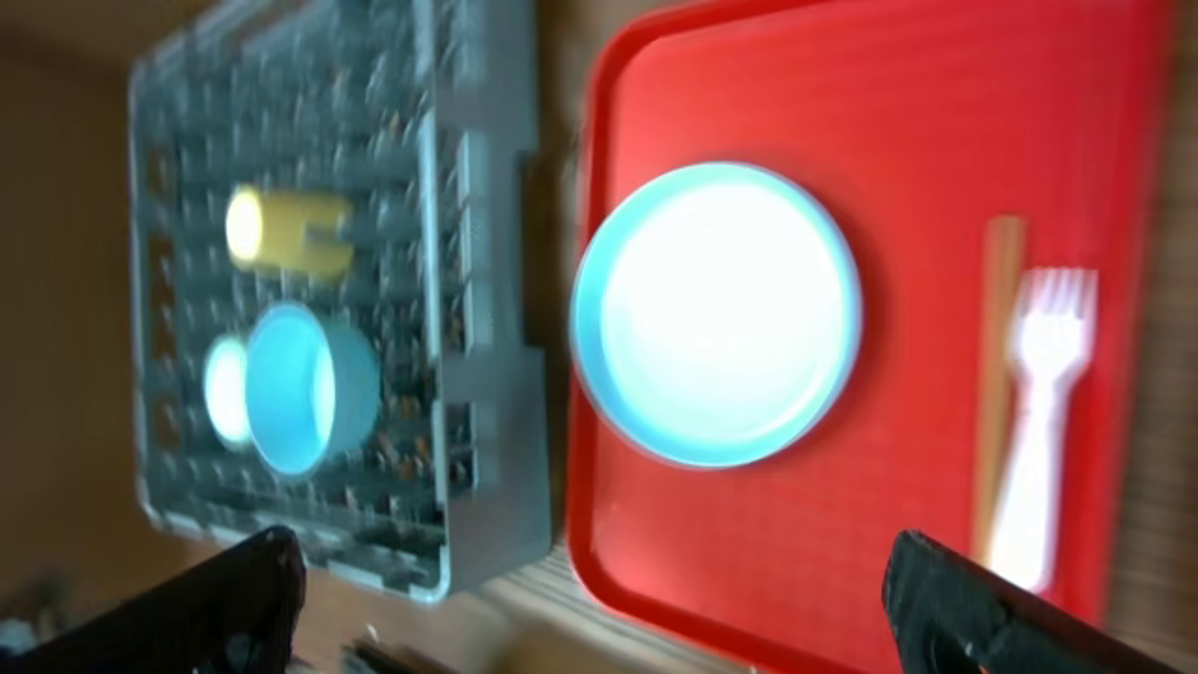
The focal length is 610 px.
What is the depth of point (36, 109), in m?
0.721
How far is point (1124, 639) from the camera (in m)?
0.284
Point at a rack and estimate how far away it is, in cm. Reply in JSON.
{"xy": [489, 281], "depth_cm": 43.4}
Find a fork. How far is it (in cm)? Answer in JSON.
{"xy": [1039, 431], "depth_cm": 29.4}
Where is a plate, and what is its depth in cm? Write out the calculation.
Pixel: (717, 307)
Edges: (716, 163), (716, 467)
Size in pixels = 467 - 163 = 304 px
Physical size ≈ 19.2 cm
Depth = focal length * physical size / size in pixels = 610 * 19.2 / 304 = 38.5 cm
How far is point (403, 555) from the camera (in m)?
0.467
